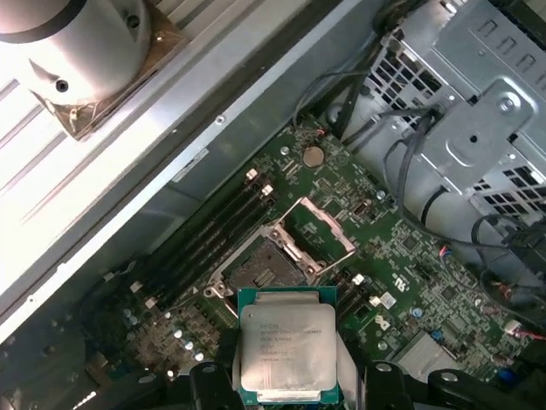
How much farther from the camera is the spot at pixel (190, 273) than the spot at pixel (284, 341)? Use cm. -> The gap is 17.2 centimeters.
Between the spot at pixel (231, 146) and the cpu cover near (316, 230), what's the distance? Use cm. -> Around 12.0 centimeters.
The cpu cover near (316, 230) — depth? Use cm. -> Depth: 32.9 centimeters.
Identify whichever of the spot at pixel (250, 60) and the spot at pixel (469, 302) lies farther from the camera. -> Looks like the spot at pixel (469, 302).
